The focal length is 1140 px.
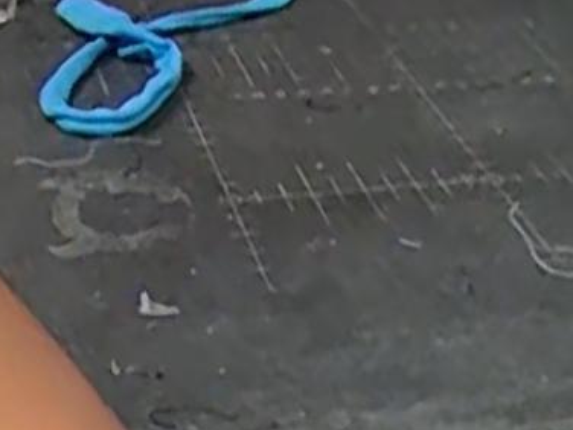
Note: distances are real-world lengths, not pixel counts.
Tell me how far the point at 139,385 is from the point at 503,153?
191 mm

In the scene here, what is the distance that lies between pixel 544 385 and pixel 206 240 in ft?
0.38

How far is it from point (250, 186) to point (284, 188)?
0.47 inches

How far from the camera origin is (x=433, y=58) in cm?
50.3

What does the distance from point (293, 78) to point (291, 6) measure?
71mm

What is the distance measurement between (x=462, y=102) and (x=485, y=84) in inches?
0.81

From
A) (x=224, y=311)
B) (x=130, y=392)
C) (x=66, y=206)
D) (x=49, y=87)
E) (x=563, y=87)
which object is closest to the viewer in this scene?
(x=130, y=392)

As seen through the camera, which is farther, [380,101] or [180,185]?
[380,101]

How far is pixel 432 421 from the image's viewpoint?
31.8 cm

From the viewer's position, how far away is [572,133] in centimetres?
46.2

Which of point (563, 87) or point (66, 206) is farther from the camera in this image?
point (563, 87)

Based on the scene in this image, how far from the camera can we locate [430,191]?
0.41 meters

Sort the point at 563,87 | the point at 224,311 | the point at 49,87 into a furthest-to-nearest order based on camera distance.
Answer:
the point at 563,87, the point at 49,87, the point at 224,311

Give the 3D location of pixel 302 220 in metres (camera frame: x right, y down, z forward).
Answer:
(0.005, 0.002, 0.391)

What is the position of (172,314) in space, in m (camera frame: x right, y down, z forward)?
(-0.034, 0.030, 0.341)

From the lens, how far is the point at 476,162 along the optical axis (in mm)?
431

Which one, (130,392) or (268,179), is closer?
(130,392)

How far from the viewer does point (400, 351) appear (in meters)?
0.34

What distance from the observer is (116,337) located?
331mm

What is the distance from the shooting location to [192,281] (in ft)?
1.17

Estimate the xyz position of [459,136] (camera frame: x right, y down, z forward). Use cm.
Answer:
(6.7, -3.0, 44.5)

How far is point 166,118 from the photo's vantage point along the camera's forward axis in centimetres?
43.5

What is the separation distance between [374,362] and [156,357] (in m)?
0.06
